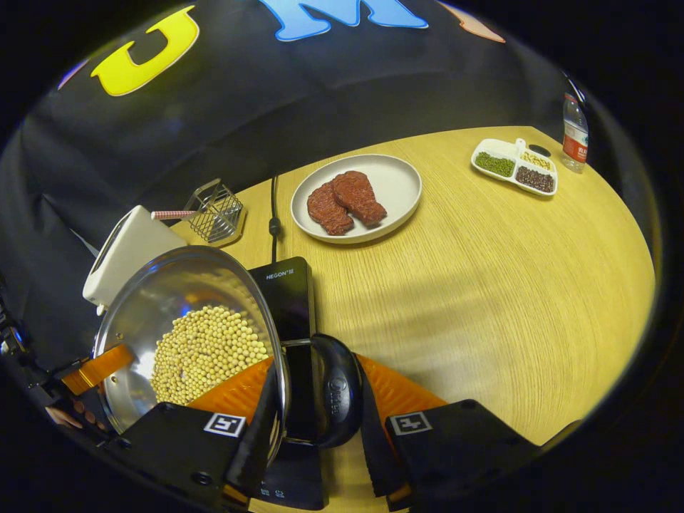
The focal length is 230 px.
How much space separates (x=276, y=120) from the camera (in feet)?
1.329

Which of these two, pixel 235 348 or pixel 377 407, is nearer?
pixel 377 407

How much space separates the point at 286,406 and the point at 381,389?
0.047 m

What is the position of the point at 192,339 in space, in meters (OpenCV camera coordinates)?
(-0.146, 0.094, 0.177)

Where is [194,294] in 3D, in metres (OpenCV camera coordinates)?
(-0.152, 0.045, 0.199)

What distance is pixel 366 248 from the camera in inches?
12.15

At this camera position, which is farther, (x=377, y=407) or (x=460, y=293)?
(x=460, y=293)

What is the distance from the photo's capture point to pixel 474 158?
324 mm

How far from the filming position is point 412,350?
0.211 m

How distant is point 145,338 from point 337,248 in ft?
0.960

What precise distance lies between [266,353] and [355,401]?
0.100 meters

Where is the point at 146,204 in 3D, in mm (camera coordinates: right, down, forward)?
(-572, -182, 479)

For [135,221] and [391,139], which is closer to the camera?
[135,221]

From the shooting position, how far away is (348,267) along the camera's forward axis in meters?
0.300

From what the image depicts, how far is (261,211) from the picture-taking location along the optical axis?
432 millimetres

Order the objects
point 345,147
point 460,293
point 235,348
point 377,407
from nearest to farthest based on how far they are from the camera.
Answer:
point 377,407, point 235,348, point 460,293, point 345,147

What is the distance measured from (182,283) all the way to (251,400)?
17.9cm

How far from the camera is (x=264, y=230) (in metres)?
0.391

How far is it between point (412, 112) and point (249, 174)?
429 millimetres

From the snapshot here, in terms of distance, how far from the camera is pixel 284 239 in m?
0.365

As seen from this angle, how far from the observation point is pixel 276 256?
0.346m

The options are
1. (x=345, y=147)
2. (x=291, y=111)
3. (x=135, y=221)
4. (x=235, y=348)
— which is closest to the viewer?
(x=235, y=348)

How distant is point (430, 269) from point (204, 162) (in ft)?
1.806
